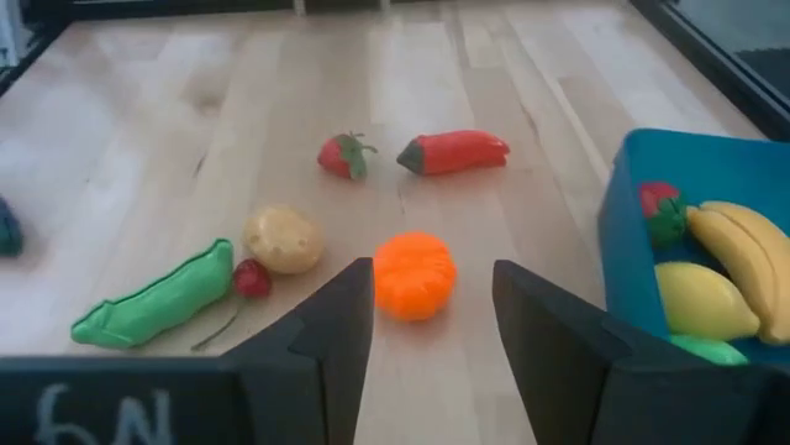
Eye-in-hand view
What left-right and up-down translation of the end effector aligns it with the lemon at (704, 298), leaving depth alone?
A: right: 14.9 cm; down: 5.4 cm
B: left: 14.9 cm; down: 5.4 cm
C: right: 14.9 cm; up: 5.4 cm
D: left: 14.9 cm; up: 5.4 cm
Answer:
A: right: 14.9 cm; down: 5.4 cm
For alignment with the chili at (456, 151), what lateral step should the arm take?
A: left: 3.7 cm
B: right: 3.7 cm
Answer:
B: right: 3.7 cm
What is the distance between the camera and the pea pod at (156, 298)?
A: 49.4 cm
B: 33.4 cm
C: 15.2 cm
D: 22.5 cm
Answer:
D: 22.5 cm
Is the target, the potato at (283, 239), left or right of where the fingers are?
A: left
B: right
Answer:
A: left
For the gripper to line up with the pea pod at (156, 298), what vertical move in the gripper's frame is needed?
A: up: 6.6 cm
B: down: 6.6 cm
Answer:
B: down: 6.6 cm
how far ahead of the gripper tips is the potato at (283, 239) along its axis
A: 17.9 cm
B: 12.8 cm
Answer:
B: 12.8 cm
How far apart sideways are the gripper tips and the pea pod at (156, 298), and in what direction?
A: right: 14.6 cm
B: left: 14.6 cm
Answer:
B: left: 14.6 cm
